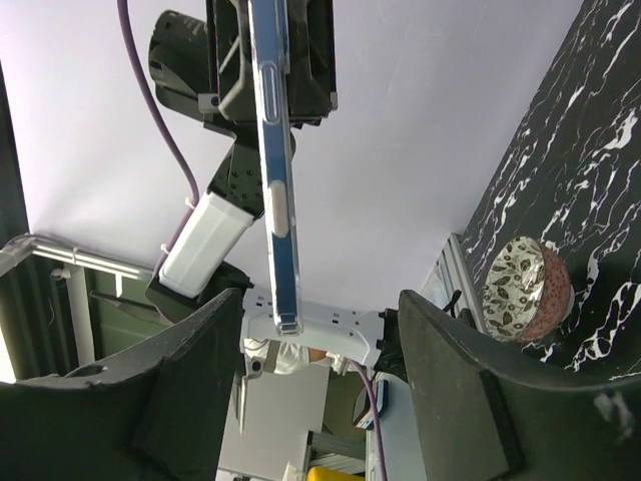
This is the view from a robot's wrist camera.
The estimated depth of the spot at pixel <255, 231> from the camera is 83.4 cm.
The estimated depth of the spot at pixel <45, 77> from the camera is 71.6 cm.
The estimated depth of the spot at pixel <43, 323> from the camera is 298.3 cm.
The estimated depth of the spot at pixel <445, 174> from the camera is 73.3 cm.
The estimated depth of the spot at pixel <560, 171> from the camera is 48.0 cm.
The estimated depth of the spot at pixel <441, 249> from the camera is 82.4 cm.
